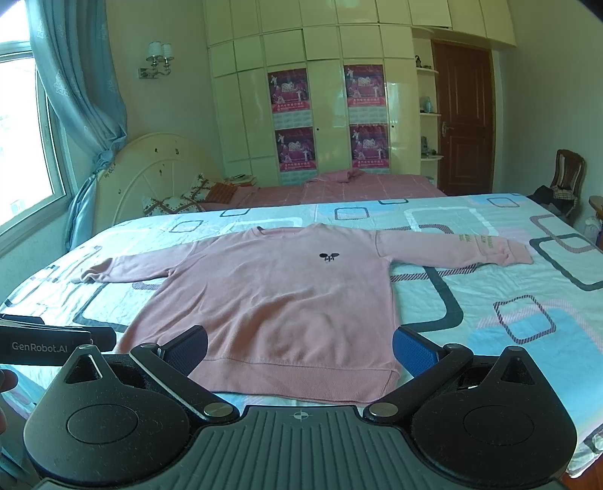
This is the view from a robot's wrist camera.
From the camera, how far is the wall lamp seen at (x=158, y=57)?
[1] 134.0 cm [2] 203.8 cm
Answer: [1]
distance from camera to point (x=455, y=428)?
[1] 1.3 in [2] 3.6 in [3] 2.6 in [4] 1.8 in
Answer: [4]
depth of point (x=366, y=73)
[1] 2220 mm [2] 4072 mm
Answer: [1]
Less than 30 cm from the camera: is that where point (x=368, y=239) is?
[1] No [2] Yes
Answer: [1]
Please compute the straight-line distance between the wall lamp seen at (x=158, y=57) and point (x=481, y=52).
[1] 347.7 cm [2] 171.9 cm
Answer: [1]
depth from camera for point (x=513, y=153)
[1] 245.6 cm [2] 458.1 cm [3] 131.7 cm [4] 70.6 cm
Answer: [1]
